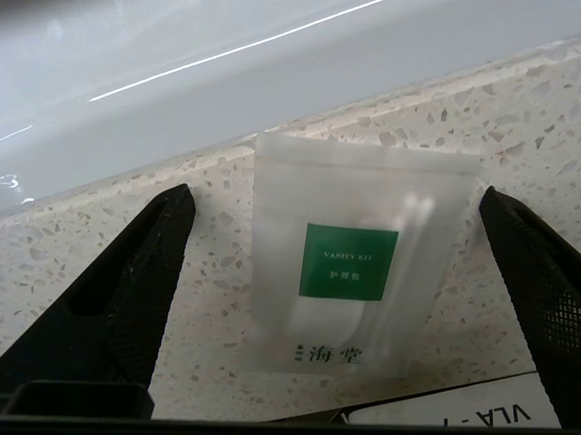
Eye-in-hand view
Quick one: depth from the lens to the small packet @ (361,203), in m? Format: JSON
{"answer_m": 0.126}

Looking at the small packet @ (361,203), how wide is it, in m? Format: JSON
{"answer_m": 0.068}

